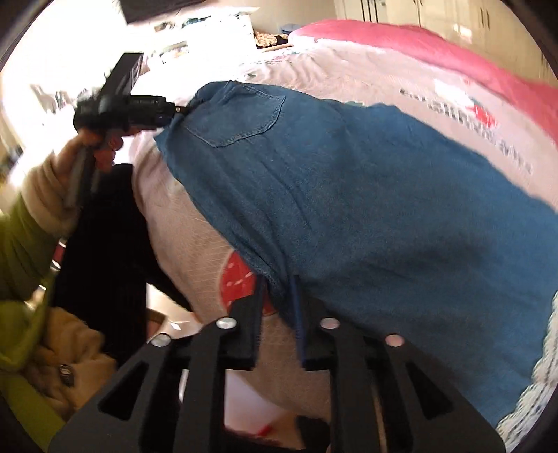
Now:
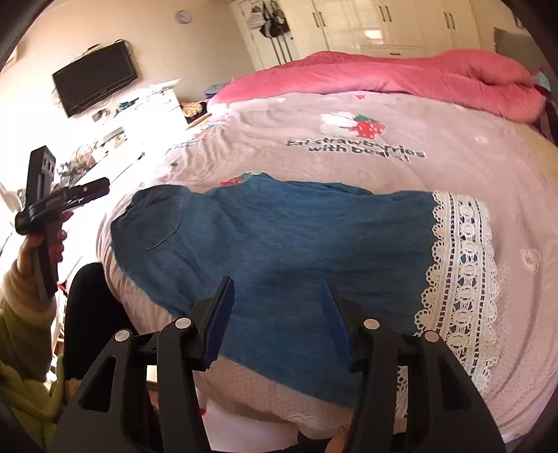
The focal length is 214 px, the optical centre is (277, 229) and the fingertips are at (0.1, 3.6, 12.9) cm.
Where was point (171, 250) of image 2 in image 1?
[254, 156]
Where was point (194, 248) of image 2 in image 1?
[296, 162]
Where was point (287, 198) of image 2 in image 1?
[430, 146]
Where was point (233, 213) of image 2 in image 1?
[360, 135]
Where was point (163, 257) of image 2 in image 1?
[240, 164]
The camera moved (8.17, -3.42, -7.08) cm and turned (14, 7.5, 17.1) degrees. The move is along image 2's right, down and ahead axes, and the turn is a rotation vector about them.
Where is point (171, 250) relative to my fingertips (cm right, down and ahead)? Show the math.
Same point in image 1: (254, 156)
Lens distortion: too large to triangulate
Depth by eye ≈ 24.7 cm
Right of the camera ≈ -13.4 cm
Down from the camera ≈ 2.6 cm
Offset = (right, down, depth) - fingertips = (-13.4, 2.6, 24.7) - (0.1, 3.6, 12.9) = (-13.5, -1.0, 11.8) cm
Would the fingertips close on that exact spot? no
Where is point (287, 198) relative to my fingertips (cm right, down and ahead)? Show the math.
Same point in image 1: (430, 146)
Lens distortion: too large to triangulate
Depth by eye ≈ 24.6 cm
Right of the camera = (x - centre x) * depth / focal length = (287 - 277) * 24.6 / 214 = 1.1 cm
Down from the camera = (y - centre y) * depth / focal length = (198 - 229) * 24.6 / 214 = -3.6 cm
Offset = (right, down, depth) - fingertips = (1.1, -3.6, 24.6) - (0.1, 3.6, 12.9) = (1.0, -7.2, 11.7) cm
Would the fingertips close on that exact spot? no
